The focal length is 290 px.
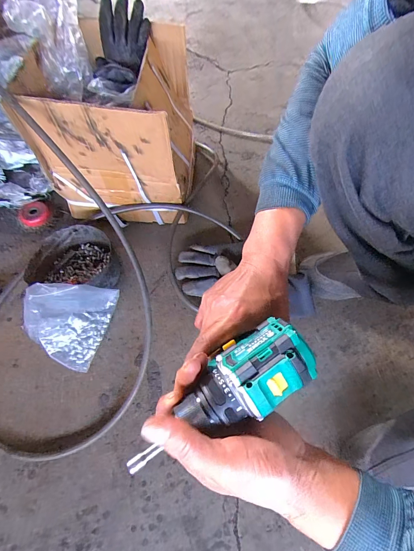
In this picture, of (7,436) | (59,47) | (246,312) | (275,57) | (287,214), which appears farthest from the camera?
(275,57)

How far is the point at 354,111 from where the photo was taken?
0.679 ft

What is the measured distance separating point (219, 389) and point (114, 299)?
37.0 centimetres

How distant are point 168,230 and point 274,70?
70.2 centimetres

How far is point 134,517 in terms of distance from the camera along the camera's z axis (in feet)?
1.34

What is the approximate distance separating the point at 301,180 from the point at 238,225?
1.147ft

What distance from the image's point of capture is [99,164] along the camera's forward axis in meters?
0.54

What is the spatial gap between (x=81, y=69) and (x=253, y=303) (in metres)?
0.53

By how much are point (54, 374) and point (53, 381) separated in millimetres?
11

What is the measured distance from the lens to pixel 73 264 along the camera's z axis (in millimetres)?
605

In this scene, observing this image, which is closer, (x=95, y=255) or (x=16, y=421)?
(x=16, y=421)

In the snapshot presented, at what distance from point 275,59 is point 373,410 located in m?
1.08

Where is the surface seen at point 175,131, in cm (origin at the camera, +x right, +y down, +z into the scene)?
(-6.2, -29.5, 60.7)

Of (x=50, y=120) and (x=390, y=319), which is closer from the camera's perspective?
(x=50, y=120)

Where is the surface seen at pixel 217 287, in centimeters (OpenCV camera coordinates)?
(1.3, 1.5, 33.5)

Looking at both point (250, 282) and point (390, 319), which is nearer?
point (250, 282)

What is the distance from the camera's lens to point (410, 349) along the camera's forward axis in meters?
0.52

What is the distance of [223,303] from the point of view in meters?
0.30

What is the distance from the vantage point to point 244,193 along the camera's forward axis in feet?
2.32

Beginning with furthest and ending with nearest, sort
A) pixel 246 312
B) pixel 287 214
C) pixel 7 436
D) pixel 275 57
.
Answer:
pixel 275 57 > pixel 7 436 > pixel 287 214 > pixel 246 312

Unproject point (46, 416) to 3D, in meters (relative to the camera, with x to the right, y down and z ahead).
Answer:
(-0.266, 0.235, 0.476)

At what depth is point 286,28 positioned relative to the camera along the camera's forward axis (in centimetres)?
107.8

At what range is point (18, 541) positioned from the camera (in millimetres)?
399
